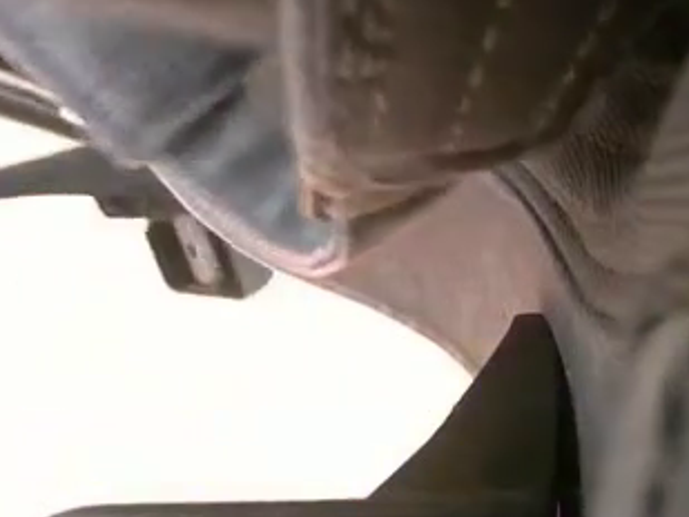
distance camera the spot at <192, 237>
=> 30.1 cm
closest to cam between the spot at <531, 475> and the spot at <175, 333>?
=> the spot at <531, 475>
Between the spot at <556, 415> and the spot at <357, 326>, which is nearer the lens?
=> the spot at <556, 415>
